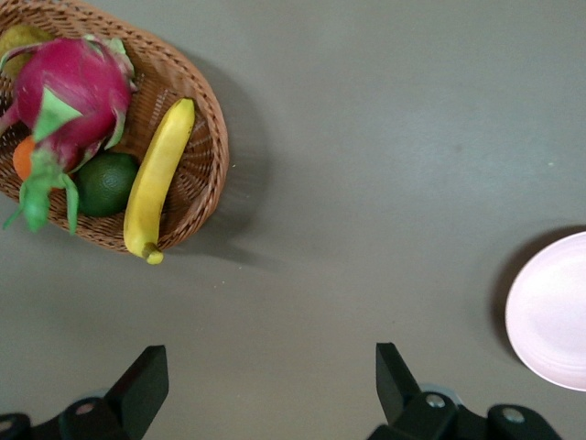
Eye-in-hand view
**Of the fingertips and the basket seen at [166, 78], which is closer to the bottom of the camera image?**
The fingertips are closer to the bottom edge than the basket seen at [166, 78].

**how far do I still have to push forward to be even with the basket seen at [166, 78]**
Estimated 27.7 cm.

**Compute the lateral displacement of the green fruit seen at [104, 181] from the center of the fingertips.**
20.3 cm left or so.

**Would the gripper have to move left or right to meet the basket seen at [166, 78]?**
Left, I think.

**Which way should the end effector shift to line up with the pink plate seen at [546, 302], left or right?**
My answer: right.

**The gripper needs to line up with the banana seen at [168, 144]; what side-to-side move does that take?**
13.2 cm left or so.

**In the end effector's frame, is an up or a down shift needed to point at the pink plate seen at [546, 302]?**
Move down.

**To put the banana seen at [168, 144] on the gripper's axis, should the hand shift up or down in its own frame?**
Shift up.

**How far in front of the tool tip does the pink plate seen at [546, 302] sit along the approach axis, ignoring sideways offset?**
Roughly 24.8 cm.

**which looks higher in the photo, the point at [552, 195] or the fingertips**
The point at [552, 195] is higher in the photo.

